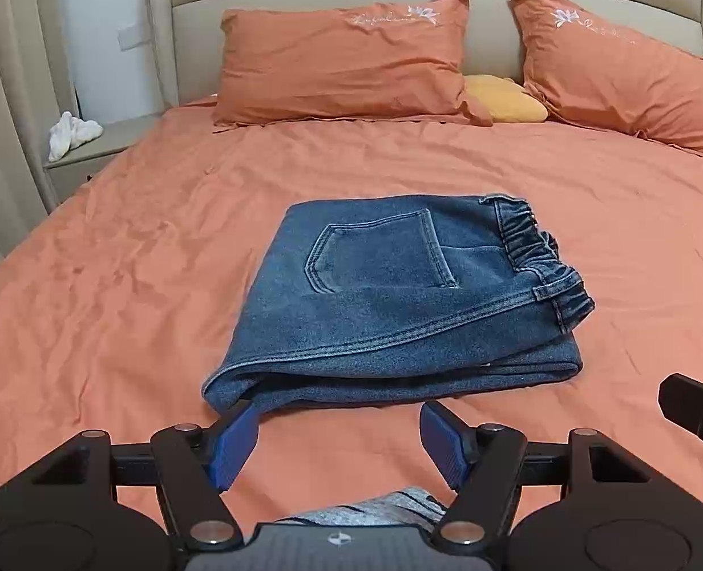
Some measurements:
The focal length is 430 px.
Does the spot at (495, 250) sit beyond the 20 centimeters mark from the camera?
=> yes
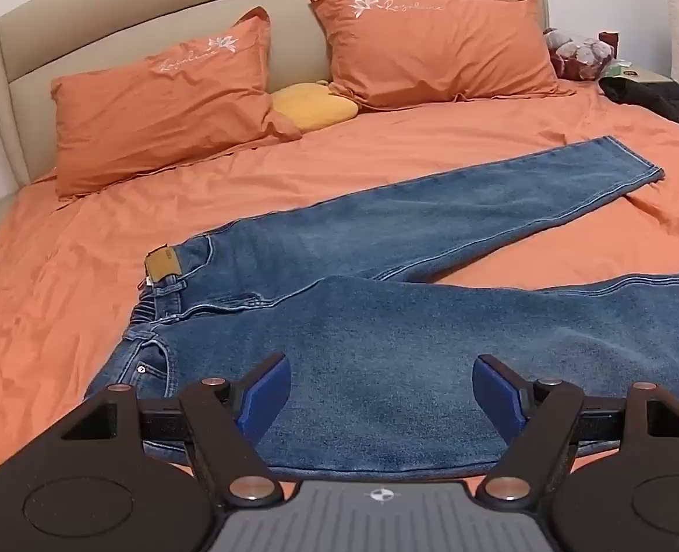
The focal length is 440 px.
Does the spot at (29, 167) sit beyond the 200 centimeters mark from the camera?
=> no
